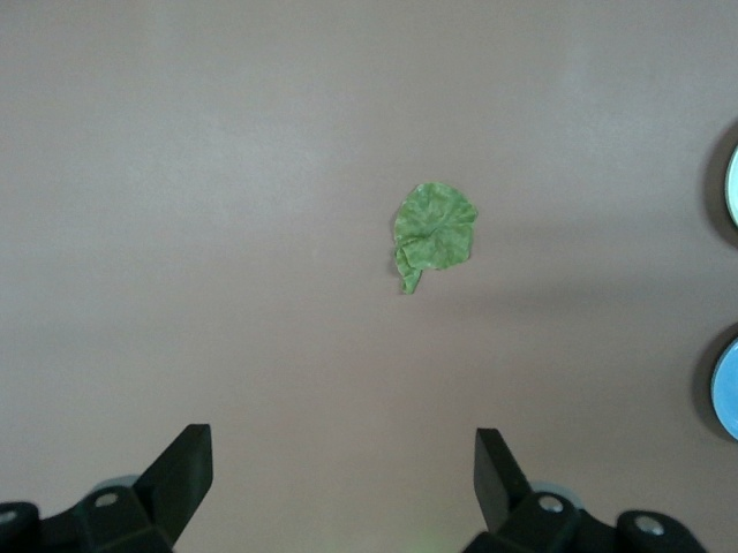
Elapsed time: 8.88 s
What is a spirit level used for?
It is used to check whether a surface is perfectly horizontal or vertical.
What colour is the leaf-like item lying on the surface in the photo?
Green
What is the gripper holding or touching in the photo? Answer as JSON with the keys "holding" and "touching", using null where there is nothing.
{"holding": null, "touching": null}
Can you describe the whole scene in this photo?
A green, leaf-like piece that looks like lettuce lies on a plain greyish surface. Two dark gripper fingers reach in from the bottom of the view, spread apart. At the right edge, two round objects, one pale teal and one blue, are partly in view.
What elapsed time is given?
8.88 s
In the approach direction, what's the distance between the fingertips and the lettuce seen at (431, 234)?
42.9 centimetres
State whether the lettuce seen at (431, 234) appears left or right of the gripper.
Right
